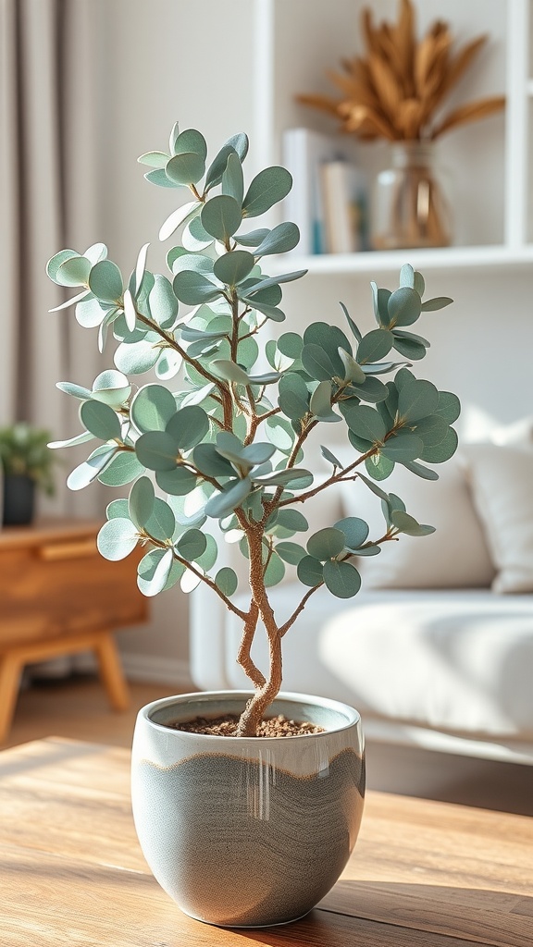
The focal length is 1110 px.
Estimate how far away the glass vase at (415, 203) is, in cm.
287.5
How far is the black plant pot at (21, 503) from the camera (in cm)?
298.8
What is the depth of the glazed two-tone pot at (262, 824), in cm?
79.0
